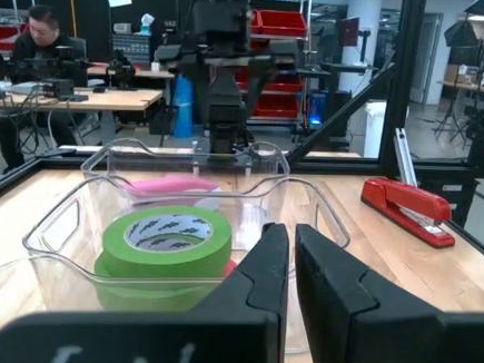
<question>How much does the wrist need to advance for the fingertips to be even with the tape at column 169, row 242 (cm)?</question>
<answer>20.3 cm</answer>
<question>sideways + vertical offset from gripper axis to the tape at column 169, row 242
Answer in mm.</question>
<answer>left: 96 mm / down: 115 mm</answer>
